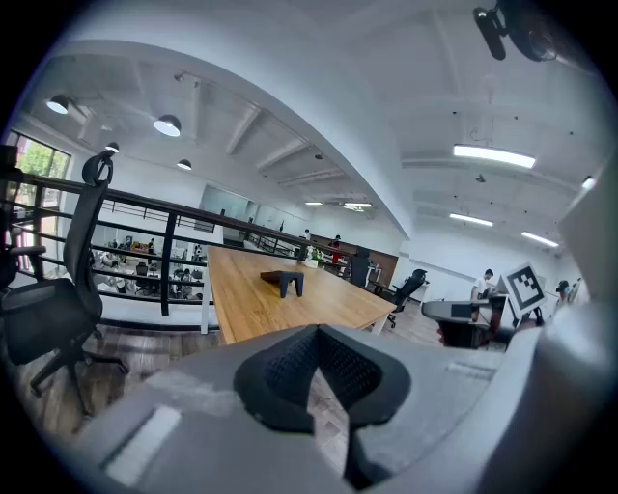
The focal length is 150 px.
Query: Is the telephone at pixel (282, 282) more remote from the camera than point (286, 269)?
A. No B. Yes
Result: A
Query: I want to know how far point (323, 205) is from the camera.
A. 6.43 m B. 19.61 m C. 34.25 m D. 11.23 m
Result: A
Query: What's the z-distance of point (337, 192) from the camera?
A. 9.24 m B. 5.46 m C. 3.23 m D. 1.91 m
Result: B
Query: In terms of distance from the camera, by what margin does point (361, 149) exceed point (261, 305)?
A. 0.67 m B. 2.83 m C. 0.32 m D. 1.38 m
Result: D
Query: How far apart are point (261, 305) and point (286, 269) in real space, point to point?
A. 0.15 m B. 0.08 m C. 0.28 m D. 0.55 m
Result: D
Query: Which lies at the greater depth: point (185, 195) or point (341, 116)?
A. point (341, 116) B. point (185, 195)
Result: B
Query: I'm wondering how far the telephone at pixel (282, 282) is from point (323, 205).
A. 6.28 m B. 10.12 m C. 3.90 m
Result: A
